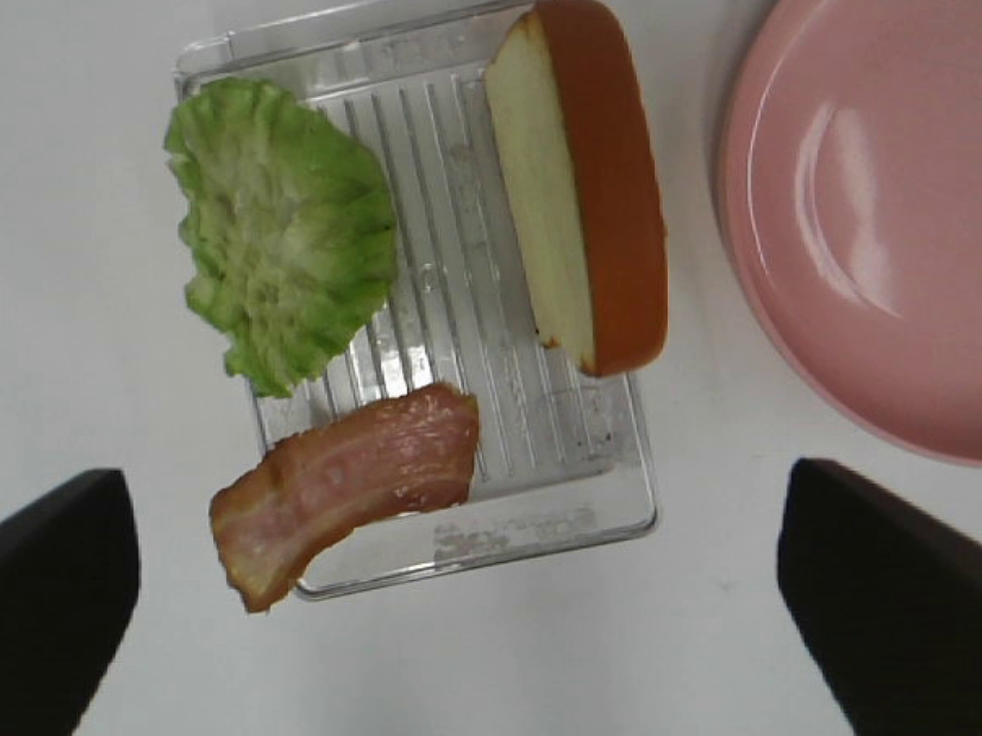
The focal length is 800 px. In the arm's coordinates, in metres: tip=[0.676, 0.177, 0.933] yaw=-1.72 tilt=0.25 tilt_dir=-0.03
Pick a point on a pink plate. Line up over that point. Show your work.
Pink plate: at (849, 175)
Where the gripper would land: (463, 331)
Offset right in the picture ≈ 0.146 m
Offset up in the picture ≈ 0.064 m
Picture right, in the arm's axes = (cos(yaw), sin(yaw)) = (cos(-1.72), sin(-1.72)) = (-0.149, -0.989)
Picture up, in the arm's axes = (-sin(yaw), cos(yaw)) = (0.989, -0.149)
Move = offset right × picture right + offset up × picture up = 0.146 × (-0.149, -0.989) + 0.064 × (0.989, -0.149) = (0.042, -0.154) m
Goal = tip + move = (0.676, 0.177) + (0.042, -0.154) = (0.718, 0.023) m
Distance to move = √(0.042² + (-0.154)²) = 0.160 m
Already lined up (within 0.02 m)? 0.160 ≥ 0.02, so no
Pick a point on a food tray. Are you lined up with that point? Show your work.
Food tray: at (390, 67)
Where the gripper would land: (463, 331)
Offset right in the picture ≈ -0.031 m
Offset up in the picture ≈ 0.105 m
Picture right, in the arm's axes = (cos(yaw), sin(yaw)) = (cos(-1.72), sin(-1.72)) = (-0.149, -0.989)
Picture up, in the arm's axes = (-sin(yaw), cos(yaw)) = (0.989, -0.149)
Move = offset right × picture right + offset up × picture up = -0.031 × (-0.149, -0.989) + 0.105 × (0.989, -0.149) = (0.108, 0.015) m
Goal = tip + move = (0.676, 0.177) + (0.108, 0.015) = (0.784, 0.192) m
Distance to move = √(0.108² + 0.015²) = 0.109 m
Lined up (within 0.02 m)? 0.109 ≥ 0.02, so no
